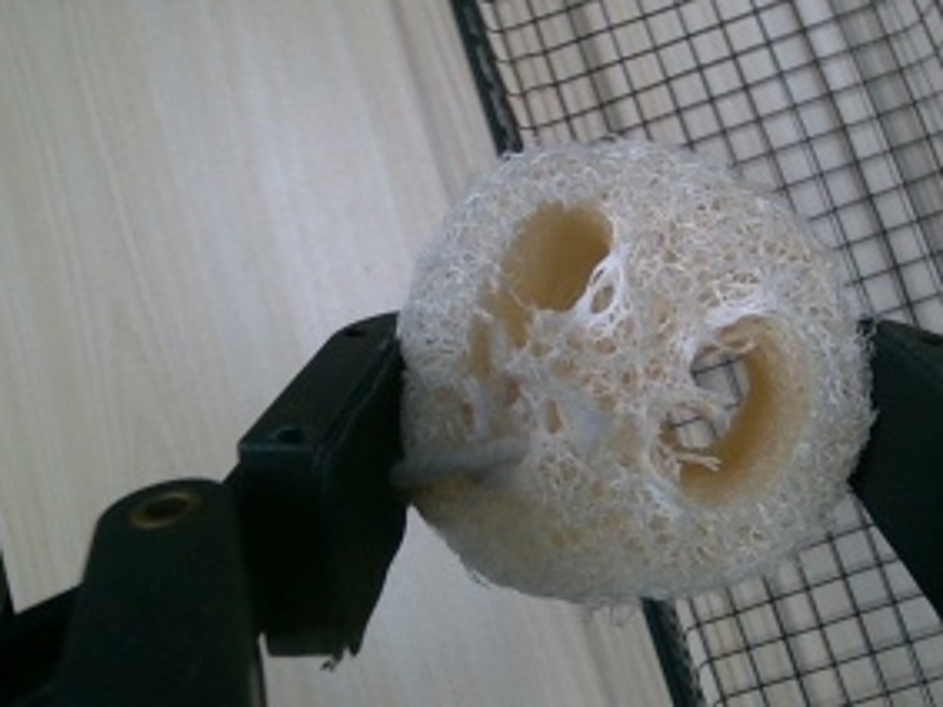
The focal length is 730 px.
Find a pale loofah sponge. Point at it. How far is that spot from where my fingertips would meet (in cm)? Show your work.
Where the fingertips would meet: at (618, 362), depth ≈ 11.2 cm
Pale loofah sponge: at (614, 265), depth ≈ 8.4 cm
Forward = object depth - fingertip depth = 8.4 - 11.2 = -2.8 cm
Right of the fingertips ≈ -0.3 cm
Down from the fingertips ≈ -1.3 cm
Total distance = √(forward² + right² + down²) = √((-2.8)² + (-0.3)² + (-1.3)²) = 3.1 cm
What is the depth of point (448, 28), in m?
0.27
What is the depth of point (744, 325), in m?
0.09
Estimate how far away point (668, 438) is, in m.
0.09
